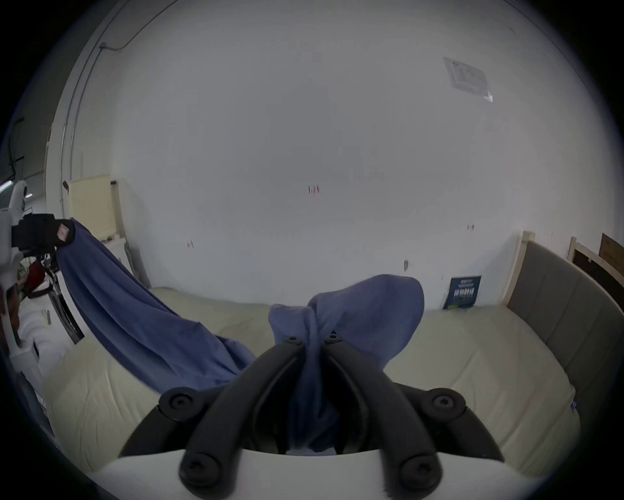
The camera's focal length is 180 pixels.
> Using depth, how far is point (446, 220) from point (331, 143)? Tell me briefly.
Looks like 0.492 meters.
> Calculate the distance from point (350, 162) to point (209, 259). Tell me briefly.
roughly 0.743 meters
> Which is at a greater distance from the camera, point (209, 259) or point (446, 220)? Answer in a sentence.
Point (209, 259), it's more distant.
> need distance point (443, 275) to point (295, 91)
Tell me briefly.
~0.894 meters
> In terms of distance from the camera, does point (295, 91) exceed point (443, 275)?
No.
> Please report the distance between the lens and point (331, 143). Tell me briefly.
0.545 meters, roughly.
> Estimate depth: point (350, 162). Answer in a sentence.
I'd estimate 0.556 meters.
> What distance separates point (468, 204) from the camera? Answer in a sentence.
Point (468, 204) sits about 0.511 meters away.
